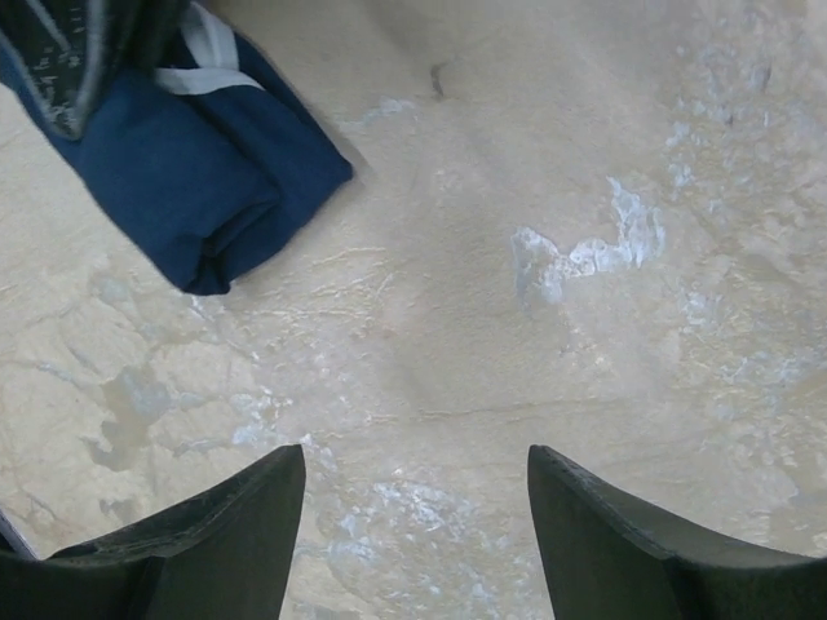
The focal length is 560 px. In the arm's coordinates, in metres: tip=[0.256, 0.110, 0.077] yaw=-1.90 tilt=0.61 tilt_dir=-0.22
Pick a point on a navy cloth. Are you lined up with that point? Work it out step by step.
Navy cloth: pixel (212, 168)
Where the gripper would land, going straight down: (428, 384)
Gap right in the picture ≈ -0.068 m
Gap up in the picture ≈ 0.078 m
Picture right, in the arm's axes = (cos(yaw), sin(yaw)) = (cos(-1.90), sin(-1.90)) = (-0.323, -0.946)
Picture up, in the arm's axes = (-sin(yaw), cos(yaw)) = (0.946, -0.323)
Move = gap right · picture right + gap up · picture up = -0.068 · (-0.323, -0.946) + 0.078 · (0.946, -0.323) = (0.096, 0.039) m
Goal = tip + move = (0.256, 0.110) + (0.096, 0.039) = (0.352, 0.149) m
Distance to move = √(0.096² + 0.039²) = 0.104 m
Lined up (within 0.02 m)? 0.104 ≥ 0.02, so no
